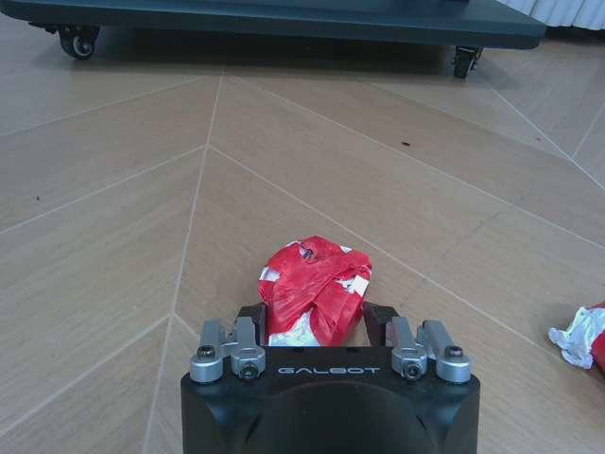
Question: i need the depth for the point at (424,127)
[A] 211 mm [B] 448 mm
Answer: B

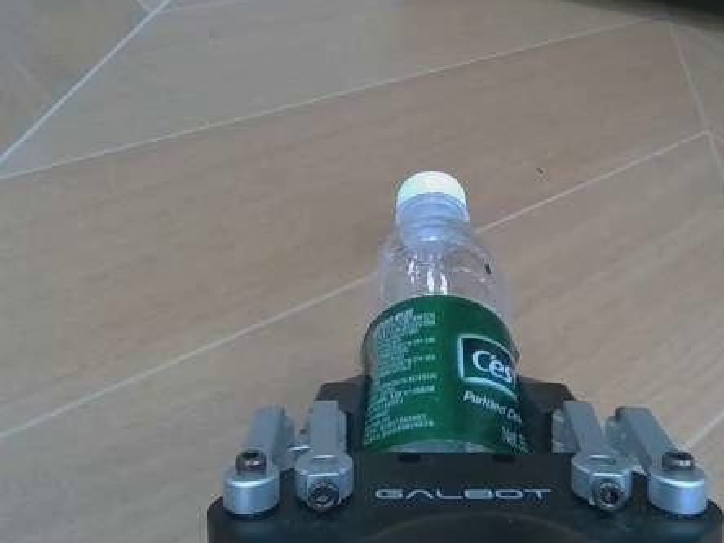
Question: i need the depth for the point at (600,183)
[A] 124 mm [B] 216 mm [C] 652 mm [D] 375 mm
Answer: D

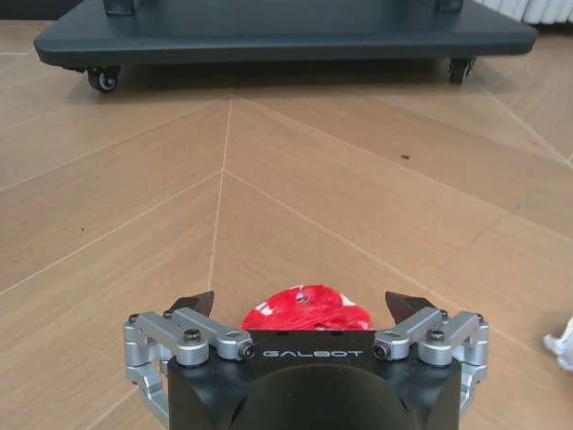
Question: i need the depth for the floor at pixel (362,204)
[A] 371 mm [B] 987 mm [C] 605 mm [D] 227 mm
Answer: A

